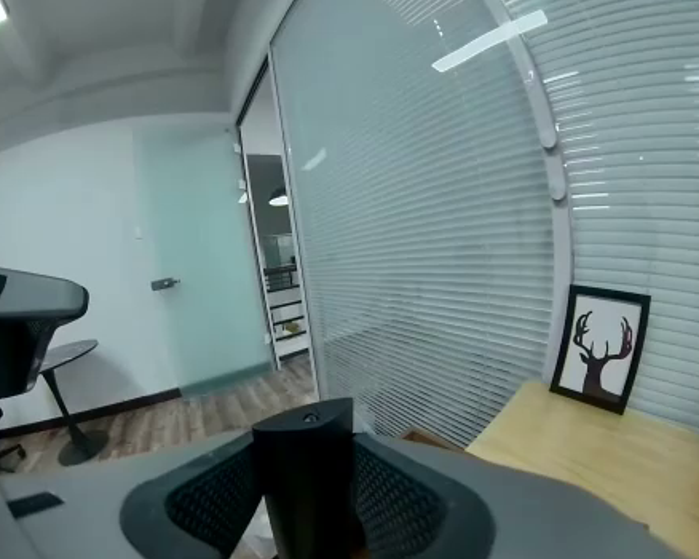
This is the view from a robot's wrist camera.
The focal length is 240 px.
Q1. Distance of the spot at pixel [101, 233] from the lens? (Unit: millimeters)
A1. 1346

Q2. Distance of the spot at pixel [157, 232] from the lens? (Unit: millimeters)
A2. 1603

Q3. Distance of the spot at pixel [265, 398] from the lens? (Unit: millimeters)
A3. 1729

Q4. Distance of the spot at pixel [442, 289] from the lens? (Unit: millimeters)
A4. 662

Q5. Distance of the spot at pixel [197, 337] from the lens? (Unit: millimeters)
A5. 1786

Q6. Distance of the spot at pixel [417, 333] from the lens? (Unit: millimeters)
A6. 755

